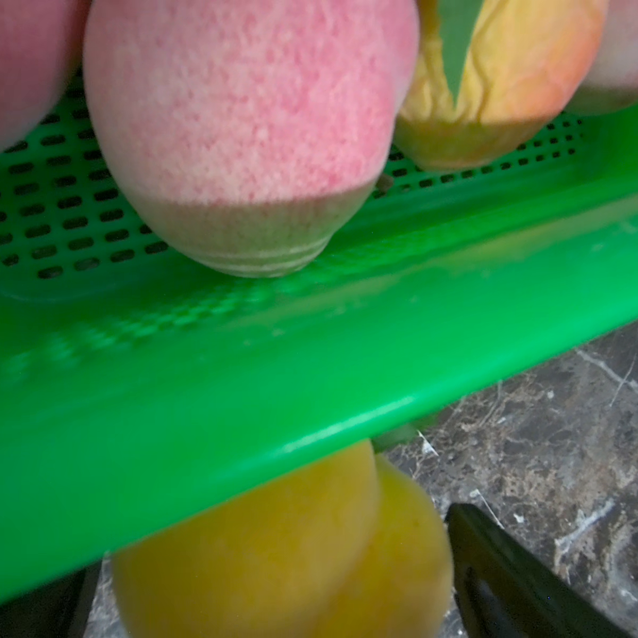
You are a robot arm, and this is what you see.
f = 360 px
The peach @ (246,98) is located 9 cm from the end effector's fingertips.
